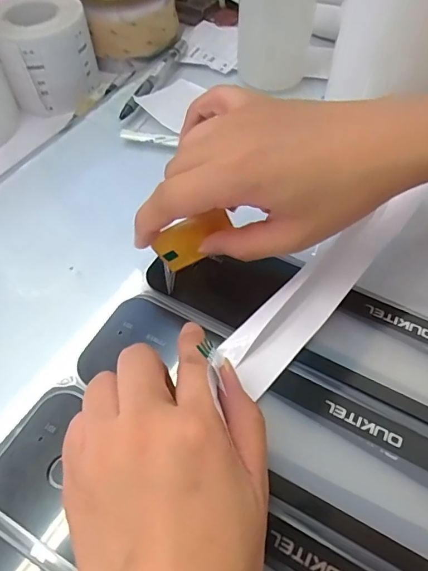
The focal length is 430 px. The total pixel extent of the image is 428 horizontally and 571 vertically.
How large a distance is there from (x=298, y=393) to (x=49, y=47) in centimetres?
36.4

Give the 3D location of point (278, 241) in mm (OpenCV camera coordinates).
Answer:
(35, -24, 235)

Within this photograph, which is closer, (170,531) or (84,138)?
(170,531)

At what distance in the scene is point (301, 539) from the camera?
203 mm

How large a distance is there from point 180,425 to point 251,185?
0.113 metres

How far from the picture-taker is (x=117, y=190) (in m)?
0.395

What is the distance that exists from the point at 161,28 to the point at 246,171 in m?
0.334

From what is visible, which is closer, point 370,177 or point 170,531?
point 170,531

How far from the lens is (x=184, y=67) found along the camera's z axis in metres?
0.459

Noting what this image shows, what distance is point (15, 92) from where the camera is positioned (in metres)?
0.424

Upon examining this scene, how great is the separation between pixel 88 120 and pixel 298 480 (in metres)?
0.357

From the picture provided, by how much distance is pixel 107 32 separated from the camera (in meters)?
0.436

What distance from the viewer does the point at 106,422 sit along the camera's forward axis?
7.33 inches

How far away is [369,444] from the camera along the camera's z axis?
227mm

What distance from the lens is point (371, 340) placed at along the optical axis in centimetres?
26.3

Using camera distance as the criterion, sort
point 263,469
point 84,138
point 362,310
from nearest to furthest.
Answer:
point 263,469, point 362,310, point 84,138

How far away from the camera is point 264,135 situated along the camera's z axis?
209mm

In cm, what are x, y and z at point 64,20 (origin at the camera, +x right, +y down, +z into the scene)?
(-13.6, -24.0, 39.1)

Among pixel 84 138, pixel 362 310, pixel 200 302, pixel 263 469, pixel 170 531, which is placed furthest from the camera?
pixel 84 138

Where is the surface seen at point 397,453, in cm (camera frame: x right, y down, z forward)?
(9.5, 8.7, 22.4)

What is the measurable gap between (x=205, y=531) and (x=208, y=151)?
167mm

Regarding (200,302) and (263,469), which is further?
(200,302)

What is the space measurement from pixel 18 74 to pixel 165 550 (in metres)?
0.411
